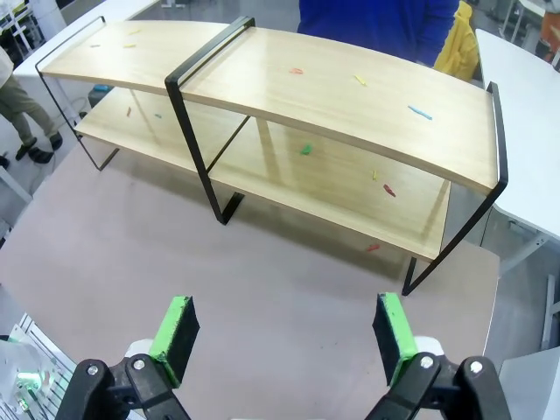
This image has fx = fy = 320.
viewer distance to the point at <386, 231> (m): 0.458
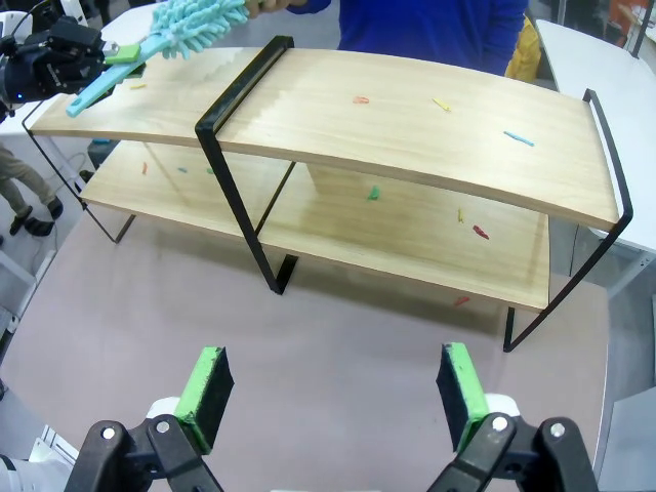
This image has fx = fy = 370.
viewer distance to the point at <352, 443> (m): 0.494
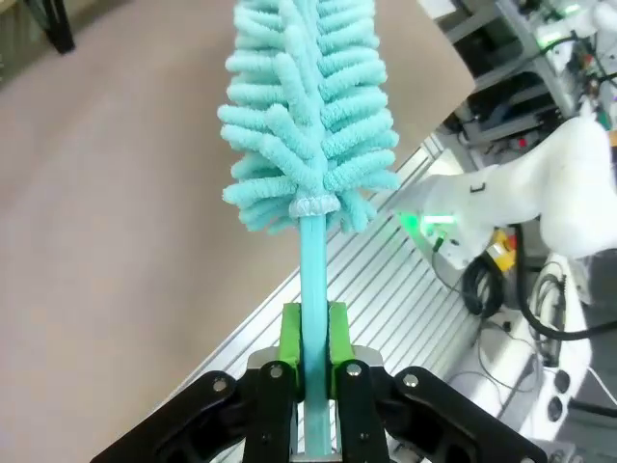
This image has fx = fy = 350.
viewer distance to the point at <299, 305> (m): 0.137
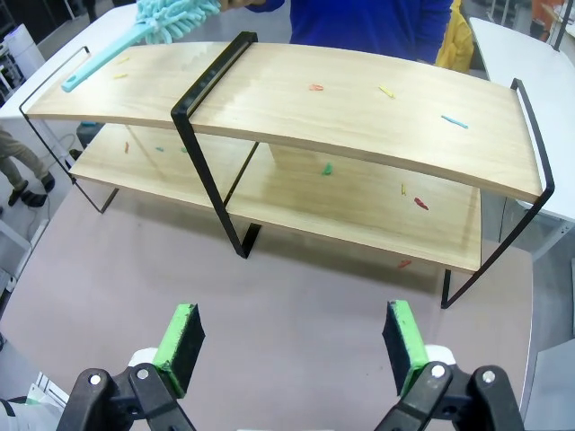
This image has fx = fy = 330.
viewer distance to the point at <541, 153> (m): 0.262
